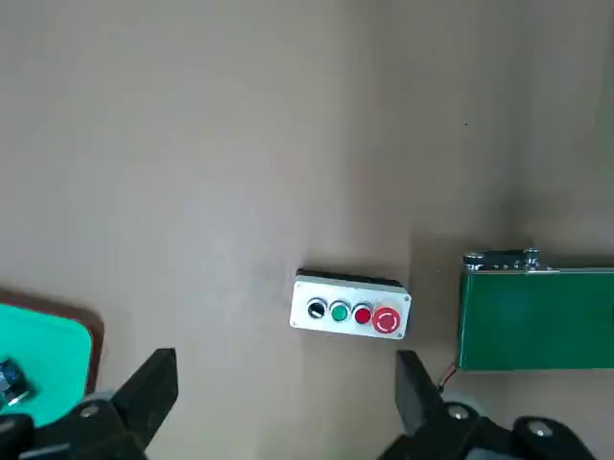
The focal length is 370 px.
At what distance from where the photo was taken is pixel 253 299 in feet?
1.989

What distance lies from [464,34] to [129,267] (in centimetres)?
62.1

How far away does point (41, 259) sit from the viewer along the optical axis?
0.591m

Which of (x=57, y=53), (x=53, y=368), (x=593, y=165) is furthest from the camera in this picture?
(x=53, y=368)

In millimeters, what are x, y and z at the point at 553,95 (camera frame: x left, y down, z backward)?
(-365, -209, -550)

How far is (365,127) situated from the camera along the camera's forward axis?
1.829 feet

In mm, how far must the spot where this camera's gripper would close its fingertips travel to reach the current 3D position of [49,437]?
85

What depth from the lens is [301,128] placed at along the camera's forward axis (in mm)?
557

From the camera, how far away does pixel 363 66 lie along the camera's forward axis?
0.541 metres

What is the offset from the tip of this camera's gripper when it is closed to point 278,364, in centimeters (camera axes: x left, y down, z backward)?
(4.2, 16.8, -47.2)

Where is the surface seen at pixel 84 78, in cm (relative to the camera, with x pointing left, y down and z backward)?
(32.8, -23.1, -54.1)

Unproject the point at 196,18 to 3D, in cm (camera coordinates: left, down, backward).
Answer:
(16.0, -31.0, -52.7)

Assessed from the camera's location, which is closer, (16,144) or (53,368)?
(16,144)

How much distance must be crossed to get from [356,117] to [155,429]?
1.672 ft

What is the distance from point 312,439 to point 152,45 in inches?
27.11

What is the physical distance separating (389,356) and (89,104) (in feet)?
2.022

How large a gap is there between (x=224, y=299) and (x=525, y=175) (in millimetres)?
512

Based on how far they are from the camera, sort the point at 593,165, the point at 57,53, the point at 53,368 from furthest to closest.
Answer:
the point at 53,368 → the point at 593,165 → the point at 57,53

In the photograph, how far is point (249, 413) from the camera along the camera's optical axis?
2.114ft

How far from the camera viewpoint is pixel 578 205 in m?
0.581

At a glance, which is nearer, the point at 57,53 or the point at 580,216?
the point at 57,53

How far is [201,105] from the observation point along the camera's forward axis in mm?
550

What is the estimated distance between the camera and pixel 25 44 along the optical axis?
0.532 metres

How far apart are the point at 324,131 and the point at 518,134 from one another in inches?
11.59

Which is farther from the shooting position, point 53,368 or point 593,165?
point 53,368

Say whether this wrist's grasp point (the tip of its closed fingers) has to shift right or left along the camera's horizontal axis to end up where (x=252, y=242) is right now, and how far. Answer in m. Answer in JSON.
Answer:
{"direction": "left", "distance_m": 0.080}

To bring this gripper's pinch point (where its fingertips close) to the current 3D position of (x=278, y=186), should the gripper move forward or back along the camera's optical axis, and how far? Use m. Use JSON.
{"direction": "forward", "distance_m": 0.417}
